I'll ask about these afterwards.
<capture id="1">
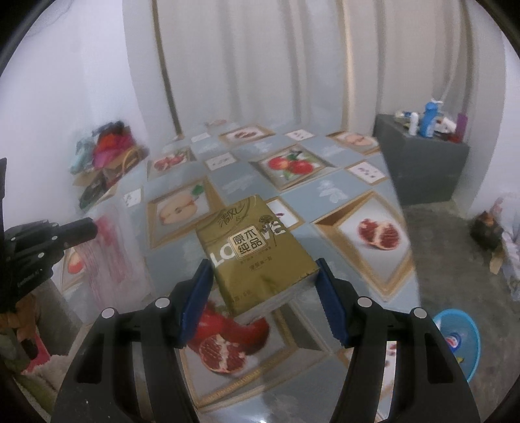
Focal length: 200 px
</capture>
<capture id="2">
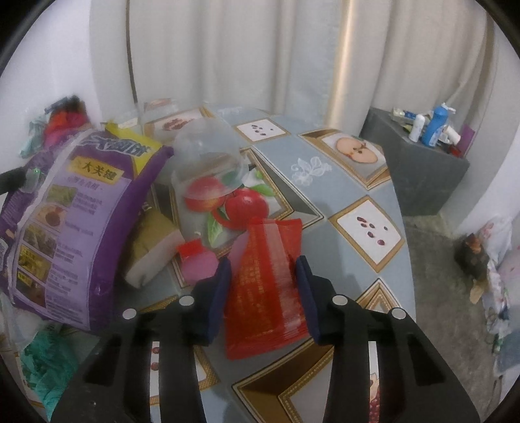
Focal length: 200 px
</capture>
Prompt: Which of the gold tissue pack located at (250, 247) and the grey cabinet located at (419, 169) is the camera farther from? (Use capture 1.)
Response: Farther: the grey cabinet

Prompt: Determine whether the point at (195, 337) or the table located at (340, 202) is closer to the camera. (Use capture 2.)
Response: The point at (195, 337), by the look of it.

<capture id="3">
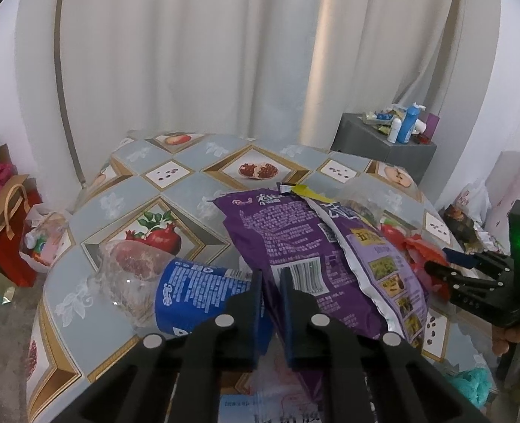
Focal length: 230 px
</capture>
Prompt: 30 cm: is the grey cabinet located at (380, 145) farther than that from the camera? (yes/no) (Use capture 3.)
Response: yes

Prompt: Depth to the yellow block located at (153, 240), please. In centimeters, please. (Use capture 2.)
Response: Estimated at 11.7 cm.

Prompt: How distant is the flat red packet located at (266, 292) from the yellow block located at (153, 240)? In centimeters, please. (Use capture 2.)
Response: They're about 8.0 cm apart.

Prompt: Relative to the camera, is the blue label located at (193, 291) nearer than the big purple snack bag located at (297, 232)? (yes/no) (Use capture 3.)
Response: yes

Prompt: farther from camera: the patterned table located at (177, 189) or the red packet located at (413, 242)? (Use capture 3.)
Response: The farther one is the patterned table.

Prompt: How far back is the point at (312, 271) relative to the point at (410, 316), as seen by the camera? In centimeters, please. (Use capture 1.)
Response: By about 3.9 cm.

